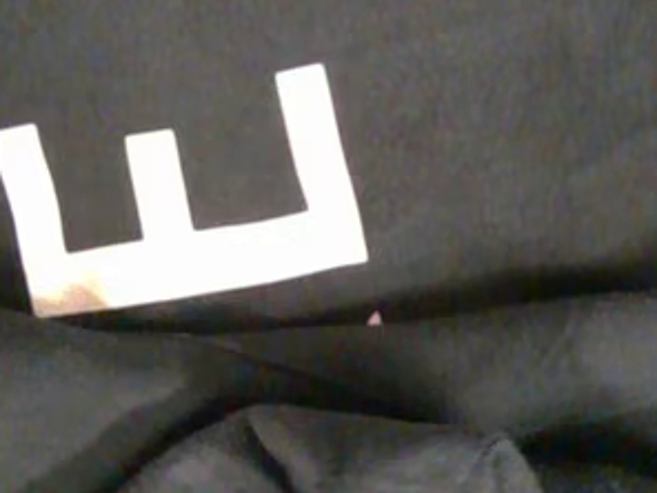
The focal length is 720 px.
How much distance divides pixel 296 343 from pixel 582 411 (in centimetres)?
6.7

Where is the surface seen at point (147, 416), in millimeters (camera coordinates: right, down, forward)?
(-42, 40, 169)

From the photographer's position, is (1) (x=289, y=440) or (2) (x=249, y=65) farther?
(2) (x=249, y=65)

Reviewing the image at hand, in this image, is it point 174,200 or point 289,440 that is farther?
point 174,200

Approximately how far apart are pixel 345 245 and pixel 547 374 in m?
0.055

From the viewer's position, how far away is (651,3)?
16.5 cm

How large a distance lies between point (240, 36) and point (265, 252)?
0.051 m

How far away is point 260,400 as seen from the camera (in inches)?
6.55

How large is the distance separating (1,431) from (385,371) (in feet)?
0.299

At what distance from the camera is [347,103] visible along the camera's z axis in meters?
0.172

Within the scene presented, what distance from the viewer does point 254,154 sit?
0.175m

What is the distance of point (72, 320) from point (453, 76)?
0.357ft

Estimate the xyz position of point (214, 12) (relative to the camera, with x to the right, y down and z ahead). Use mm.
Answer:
(-27, -55, 177)

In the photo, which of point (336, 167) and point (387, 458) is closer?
point (387, 458)

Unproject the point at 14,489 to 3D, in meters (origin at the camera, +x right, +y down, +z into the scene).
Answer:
(-0.074, 0.058, 0.171)

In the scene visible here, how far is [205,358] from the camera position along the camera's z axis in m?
0.169

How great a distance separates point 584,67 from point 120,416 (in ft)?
0.443

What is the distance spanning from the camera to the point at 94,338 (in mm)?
172

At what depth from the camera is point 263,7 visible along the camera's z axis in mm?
175

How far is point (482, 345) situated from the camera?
160 mm

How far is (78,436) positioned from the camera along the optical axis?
17.0cm
